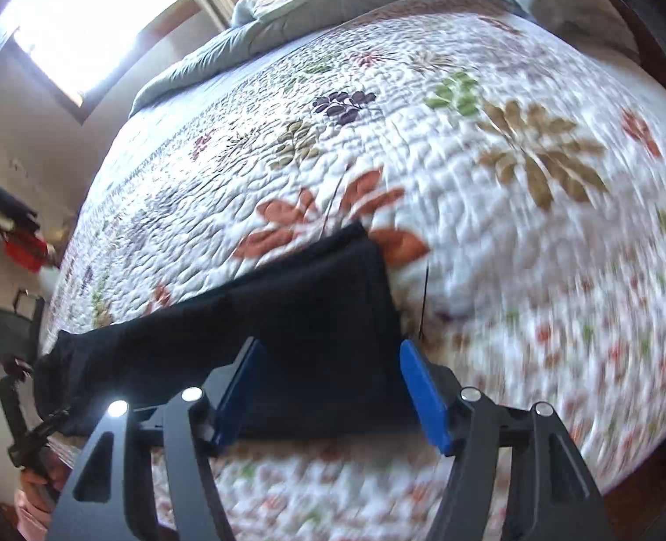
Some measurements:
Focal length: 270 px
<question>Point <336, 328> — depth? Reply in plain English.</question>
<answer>The camera is 5.8 inches from point <336, 328>.</answer>
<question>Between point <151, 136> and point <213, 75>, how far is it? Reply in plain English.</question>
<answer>The distance is about 12.5 inches.</answer>
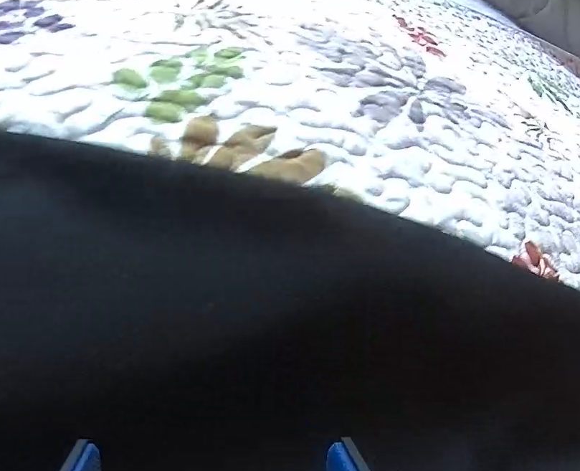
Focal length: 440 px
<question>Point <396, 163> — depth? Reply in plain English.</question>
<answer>The camera is 10.2 inches from point <396, 163>.</answer>
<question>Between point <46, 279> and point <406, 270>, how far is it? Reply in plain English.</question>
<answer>The distance is about 5.1 inches.</answer>
